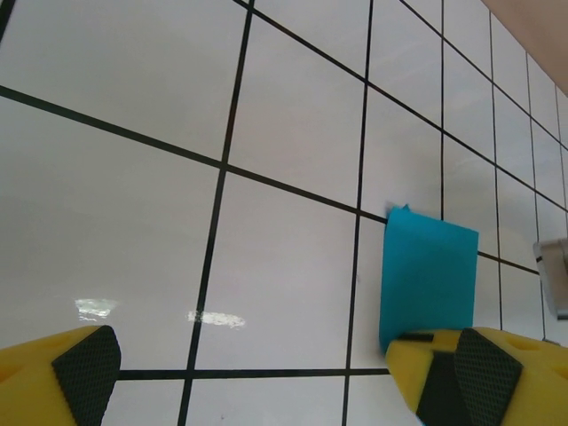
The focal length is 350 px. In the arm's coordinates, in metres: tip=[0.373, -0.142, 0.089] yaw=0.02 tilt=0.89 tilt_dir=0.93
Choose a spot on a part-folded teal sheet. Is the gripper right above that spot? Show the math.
Part-folded teal sheet: at (429, 253)
Spot straight below the gripper: (179, 319)
Gap right in the image ≈ 0.191 m
Gap up in the image ≈ 0.039 m
Image right, in the arm's axes = (cos(yaw), sin(yaw)) = (cos(0.02), sin(0.02)) = (1.000, 0.020)
Image up, in the arm's axes = (-sin(yaw), cos(yaw)) = (-0.020, 1.000)
Move = gap right * image right + gap up * image up = 0.191 * (1.000, 0.020) + 0.039 * (-0.020, 1.000) = (0.190, 0.043) m
New position = tip + move = (0.373, -0.142) + (0.190, 0.043) = (0.563, -0.099) m
Distance to move = sqrt(0.190^2 + 0.043^2) = 0.195 m
Lined up (within 0.02 m)? 0.195 >= 0.02, so no
